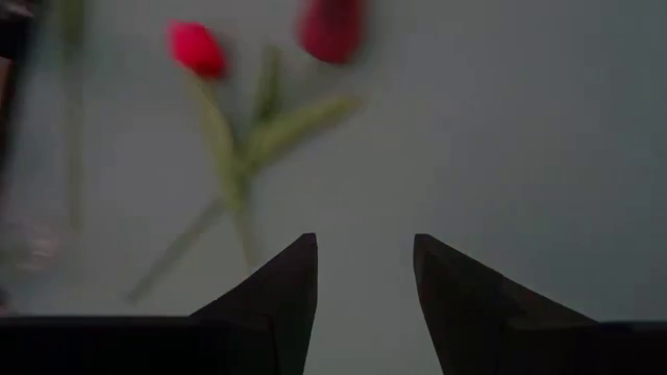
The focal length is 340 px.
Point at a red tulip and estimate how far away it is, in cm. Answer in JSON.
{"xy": [198, 52], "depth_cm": 23.4}
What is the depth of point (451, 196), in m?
0.17
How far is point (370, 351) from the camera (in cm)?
19.7
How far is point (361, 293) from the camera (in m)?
0.20
